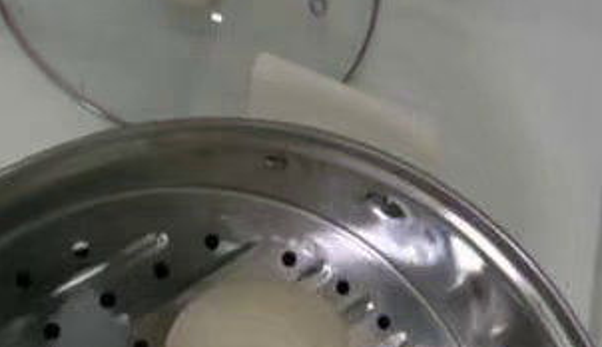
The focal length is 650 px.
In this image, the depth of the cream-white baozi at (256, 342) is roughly 230 mm.
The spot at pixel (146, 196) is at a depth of 264 mm.
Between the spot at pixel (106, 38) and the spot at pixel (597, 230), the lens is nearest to the spot at pixel (106, 38).
